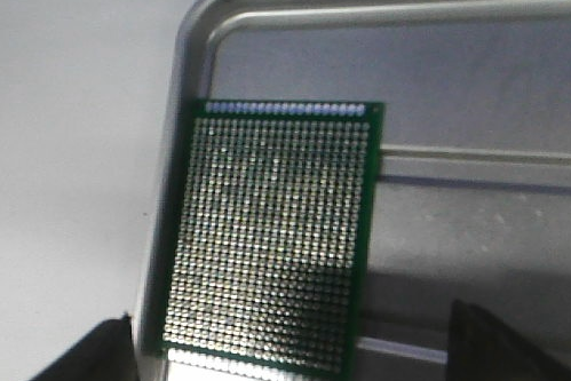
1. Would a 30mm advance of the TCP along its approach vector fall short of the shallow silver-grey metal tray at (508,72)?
yes
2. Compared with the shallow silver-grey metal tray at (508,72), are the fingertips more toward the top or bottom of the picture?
bottom
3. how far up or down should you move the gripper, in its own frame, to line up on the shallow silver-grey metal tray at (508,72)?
up 5.0cm
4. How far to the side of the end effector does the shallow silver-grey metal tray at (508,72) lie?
right 5.7cm
